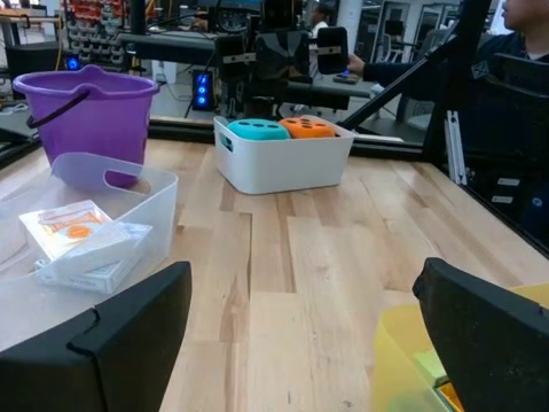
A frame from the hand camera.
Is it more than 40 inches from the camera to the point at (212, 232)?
no
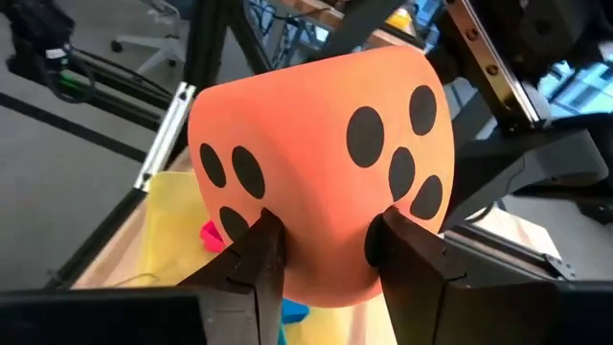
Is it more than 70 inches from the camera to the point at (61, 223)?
no
